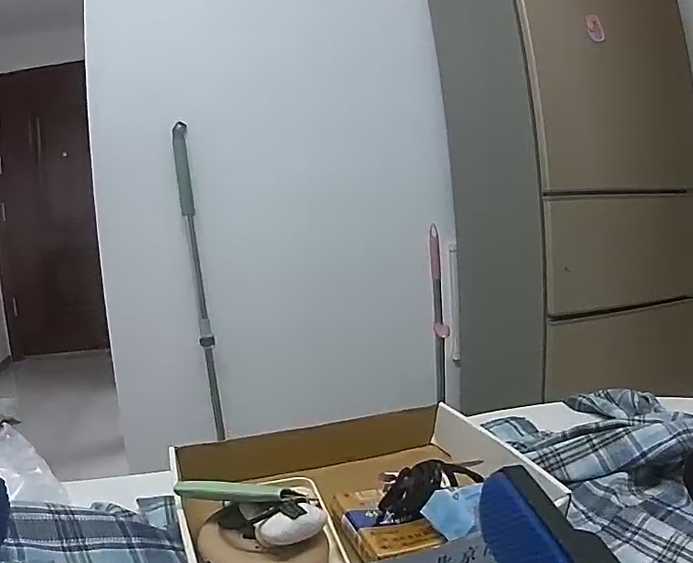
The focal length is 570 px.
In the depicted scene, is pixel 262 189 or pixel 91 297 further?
pixel 91 297

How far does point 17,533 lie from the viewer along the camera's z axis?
0.277m

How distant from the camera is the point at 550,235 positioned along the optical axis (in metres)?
1.091

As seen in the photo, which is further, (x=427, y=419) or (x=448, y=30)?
(x=448, y=30)

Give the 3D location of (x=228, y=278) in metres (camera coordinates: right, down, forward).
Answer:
(-0.296, -0.009, 1.408)

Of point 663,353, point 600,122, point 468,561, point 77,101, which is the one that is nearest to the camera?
point 468,561

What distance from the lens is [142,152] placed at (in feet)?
4.338

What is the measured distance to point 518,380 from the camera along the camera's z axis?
1.269 metres

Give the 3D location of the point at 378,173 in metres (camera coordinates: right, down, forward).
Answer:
(0.089, -0.285, 1.483)

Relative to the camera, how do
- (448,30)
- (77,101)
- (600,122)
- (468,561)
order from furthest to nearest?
(77,101)
(448,30)
(600,122)
(468,561)

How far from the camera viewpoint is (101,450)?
220.4 cm

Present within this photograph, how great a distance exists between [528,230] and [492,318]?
29.6cm

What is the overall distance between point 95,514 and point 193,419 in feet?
3.752

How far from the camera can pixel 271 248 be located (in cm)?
142.9

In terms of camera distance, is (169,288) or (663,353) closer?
(663,353)

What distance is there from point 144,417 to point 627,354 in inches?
47.39

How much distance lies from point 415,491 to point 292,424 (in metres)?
1.181

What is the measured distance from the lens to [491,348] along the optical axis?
1401 mm

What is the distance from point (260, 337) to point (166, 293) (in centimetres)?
26.6

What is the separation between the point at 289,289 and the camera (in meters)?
1.451

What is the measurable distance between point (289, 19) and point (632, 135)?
2.935ft

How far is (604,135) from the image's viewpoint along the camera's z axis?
108.8 centimetres

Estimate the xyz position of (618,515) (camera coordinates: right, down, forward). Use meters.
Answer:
(0.203, 0.162, 0.351)
